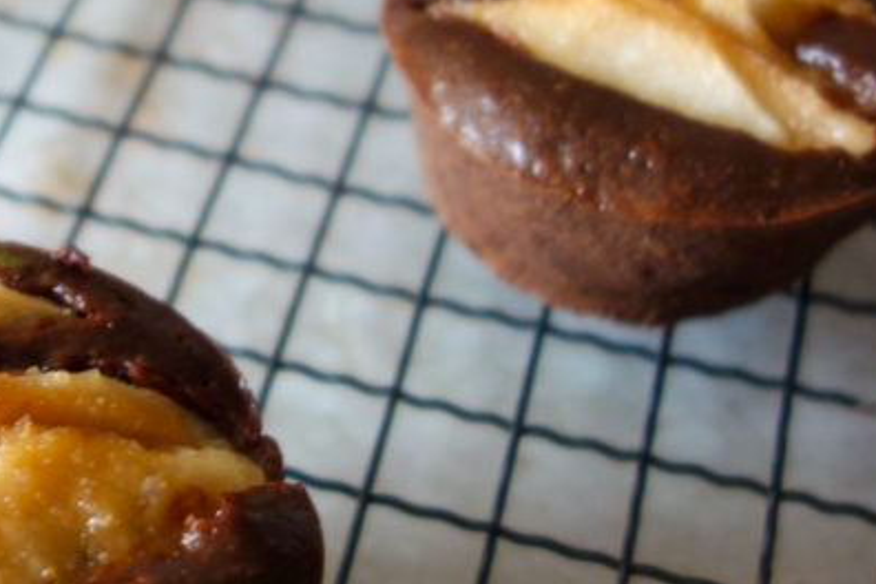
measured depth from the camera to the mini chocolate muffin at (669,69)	263 mm.
